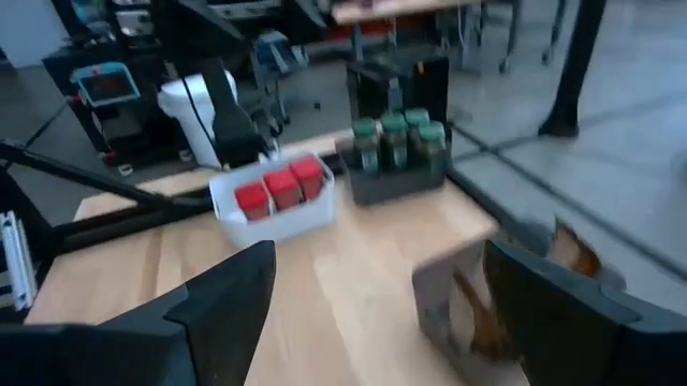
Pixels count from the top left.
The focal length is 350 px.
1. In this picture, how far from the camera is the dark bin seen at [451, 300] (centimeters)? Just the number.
35.6
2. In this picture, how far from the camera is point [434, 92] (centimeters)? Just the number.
261.7
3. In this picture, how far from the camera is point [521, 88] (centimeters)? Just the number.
314.0
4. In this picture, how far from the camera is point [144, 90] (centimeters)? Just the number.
230.3
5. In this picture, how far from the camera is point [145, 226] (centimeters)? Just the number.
64.7
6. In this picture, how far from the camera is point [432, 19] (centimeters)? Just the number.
429.8
